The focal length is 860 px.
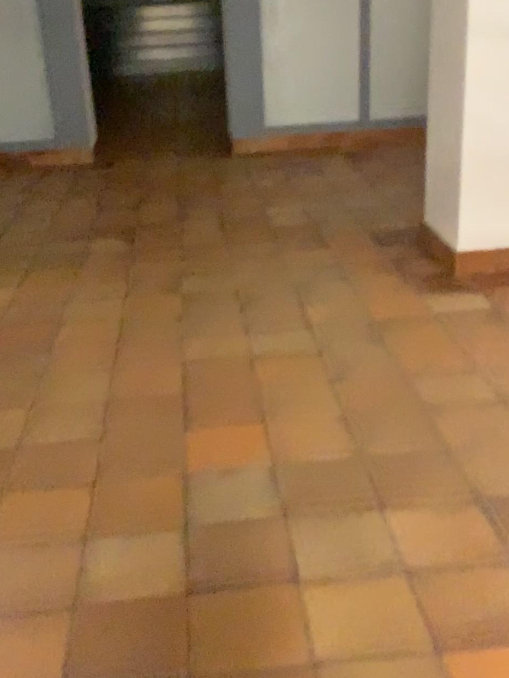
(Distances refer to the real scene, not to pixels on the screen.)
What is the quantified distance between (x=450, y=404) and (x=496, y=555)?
777mm

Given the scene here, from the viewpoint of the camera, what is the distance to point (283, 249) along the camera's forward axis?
438 cm

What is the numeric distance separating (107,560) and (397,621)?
714mm

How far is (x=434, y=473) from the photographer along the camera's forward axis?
96.0 inches

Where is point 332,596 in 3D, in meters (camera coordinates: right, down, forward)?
(0.18, 0.58, 1.99)

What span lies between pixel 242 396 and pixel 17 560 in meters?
0.99

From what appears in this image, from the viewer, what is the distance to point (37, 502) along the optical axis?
2386 mm

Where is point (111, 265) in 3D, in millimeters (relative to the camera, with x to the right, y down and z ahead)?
(-709, -365, 4249)

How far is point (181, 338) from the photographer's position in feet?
11.1

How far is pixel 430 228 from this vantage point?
13.5ft

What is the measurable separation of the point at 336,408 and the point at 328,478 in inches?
16.3

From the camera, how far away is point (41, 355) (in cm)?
330

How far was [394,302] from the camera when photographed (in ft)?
12.0

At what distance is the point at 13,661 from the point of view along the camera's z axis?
1848 millimetres

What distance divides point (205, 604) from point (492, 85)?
8.37 ft

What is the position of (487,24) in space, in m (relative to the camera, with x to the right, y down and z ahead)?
(0.96, -1.30, 3.47)

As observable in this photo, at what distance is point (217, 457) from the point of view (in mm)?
2560
